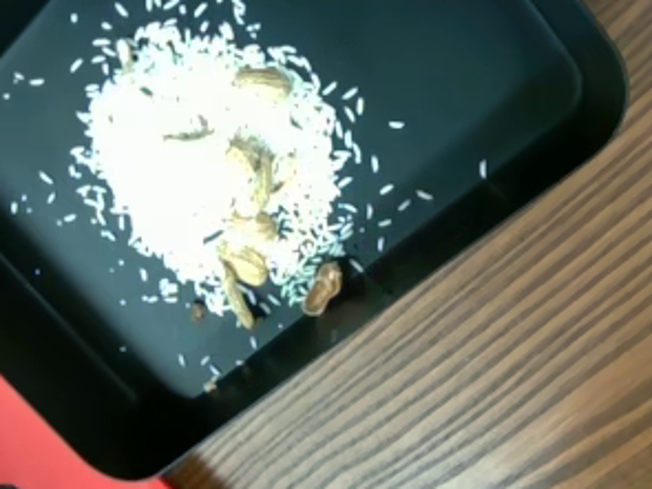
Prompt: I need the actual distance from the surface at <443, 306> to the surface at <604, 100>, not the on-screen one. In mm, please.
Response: 108

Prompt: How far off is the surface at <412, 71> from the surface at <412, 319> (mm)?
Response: 104

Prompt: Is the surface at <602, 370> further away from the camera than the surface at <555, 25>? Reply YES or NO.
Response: YES

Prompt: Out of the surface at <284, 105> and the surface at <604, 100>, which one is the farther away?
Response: surface at <284, 105>

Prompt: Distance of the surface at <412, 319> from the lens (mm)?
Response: 309

